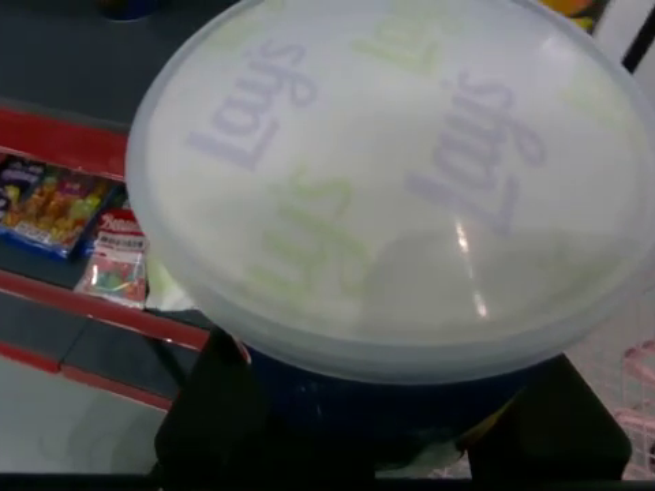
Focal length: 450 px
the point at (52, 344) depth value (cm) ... 112.6
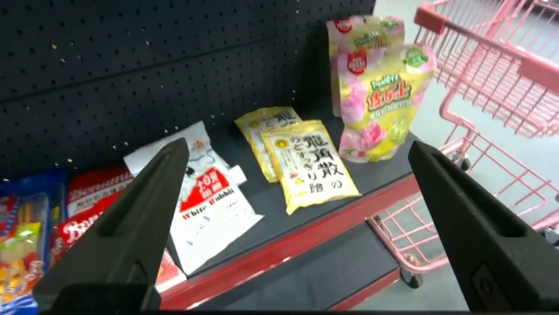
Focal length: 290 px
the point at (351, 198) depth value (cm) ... 50.1
